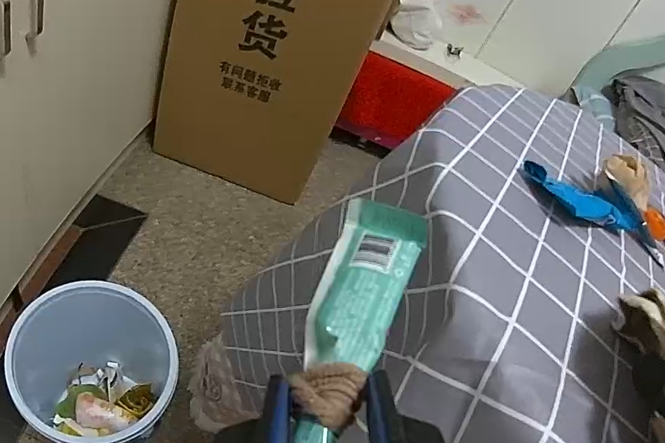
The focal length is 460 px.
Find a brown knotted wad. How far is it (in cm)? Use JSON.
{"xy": [329, 398], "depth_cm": 11.8}
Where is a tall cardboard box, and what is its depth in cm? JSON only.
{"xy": [277, 23], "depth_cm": 86.6}
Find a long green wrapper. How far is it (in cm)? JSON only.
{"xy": [358, 290], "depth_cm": 14.2}
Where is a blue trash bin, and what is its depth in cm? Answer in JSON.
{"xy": [91, 372], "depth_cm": 71.1}
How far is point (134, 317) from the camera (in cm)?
64.1
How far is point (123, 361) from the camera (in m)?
0.731
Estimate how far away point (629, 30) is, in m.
1.218
